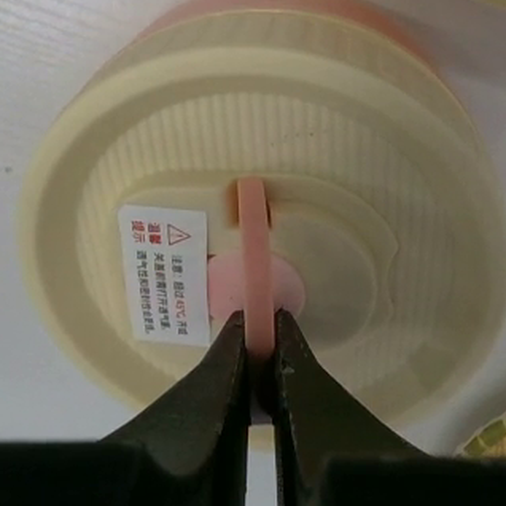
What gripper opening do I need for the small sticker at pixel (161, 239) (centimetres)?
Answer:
2.0
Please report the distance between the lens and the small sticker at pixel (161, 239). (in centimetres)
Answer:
14.0
